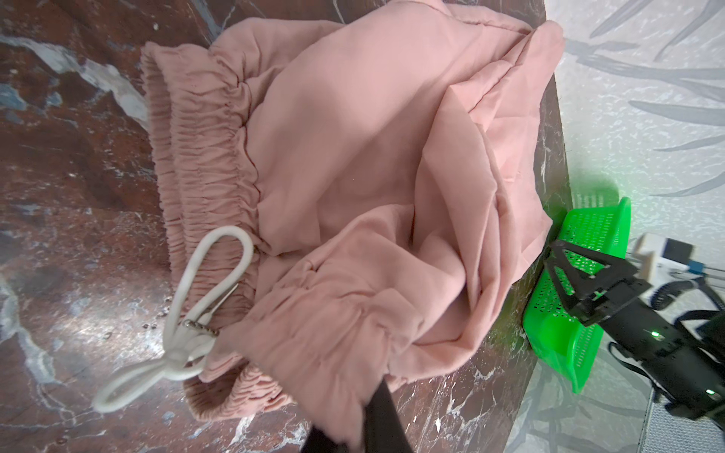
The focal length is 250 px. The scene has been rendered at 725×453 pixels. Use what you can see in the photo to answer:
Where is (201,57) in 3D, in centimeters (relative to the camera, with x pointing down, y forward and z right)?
(-7.0, 11.3, -7.1)

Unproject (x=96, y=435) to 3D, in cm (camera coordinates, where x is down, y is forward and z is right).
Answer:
(10.7, 13.9, -14.5)

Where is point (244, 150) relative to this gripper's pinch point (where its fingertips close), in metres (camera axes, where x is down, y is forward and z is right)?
(-0.085, 0.031, -0.057)

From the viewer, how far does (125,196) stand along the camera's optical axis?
0.131 m

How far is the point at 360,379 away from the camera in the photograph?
7.3 cm

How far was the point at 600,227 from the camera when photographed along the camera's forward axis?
528mm

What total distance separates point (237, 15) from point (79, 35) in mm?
73

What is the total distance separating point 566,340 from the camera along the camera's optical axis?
455mm

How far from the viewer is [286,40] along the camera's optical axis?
13.7 cm

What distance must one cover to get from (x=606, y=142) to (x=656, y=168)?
3.99 inches

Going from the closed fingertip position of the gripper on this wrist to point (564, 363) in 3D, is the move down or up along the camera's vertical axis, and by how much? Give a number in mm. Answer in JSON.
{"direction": "down", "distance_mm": 191}

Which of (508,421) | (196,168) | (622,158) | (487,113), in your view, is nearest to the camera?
(196,168)

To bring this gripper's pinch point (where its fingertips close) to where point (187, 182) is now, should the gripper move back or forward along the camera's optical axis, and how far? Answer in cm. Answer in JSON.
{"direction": "forward", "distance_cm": 2.4}

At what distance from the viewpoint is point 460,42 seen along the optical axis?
17.2cm

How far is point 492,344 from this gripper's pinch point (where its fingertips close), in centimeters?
46.6

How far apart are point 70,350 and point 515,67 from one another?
33.1cm

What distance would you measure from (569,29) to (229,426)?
0.651m

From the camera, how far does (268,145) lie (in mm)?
129

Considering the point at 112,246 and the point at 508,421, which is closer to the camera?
the point at 112,246

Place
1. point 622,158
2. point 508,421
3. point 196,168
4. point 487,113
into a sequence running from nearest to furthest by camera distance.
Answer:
point 196,168
point 487,113
point 622,158
point 508,421

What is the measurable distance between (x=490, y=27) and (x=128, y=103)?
0.234 meters

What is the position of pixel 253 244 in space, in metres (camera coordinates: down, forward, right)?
(0.009, 0.135, -0.057)

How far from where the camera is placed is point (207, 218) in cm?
12.4

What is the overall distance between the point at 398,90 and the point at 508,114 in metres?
0.117

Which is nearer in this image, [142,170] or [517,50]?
[142,170]

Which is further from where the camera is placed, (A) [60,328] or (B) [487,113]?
(B) [487,113]

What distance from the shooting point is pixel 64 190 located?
0.386ft
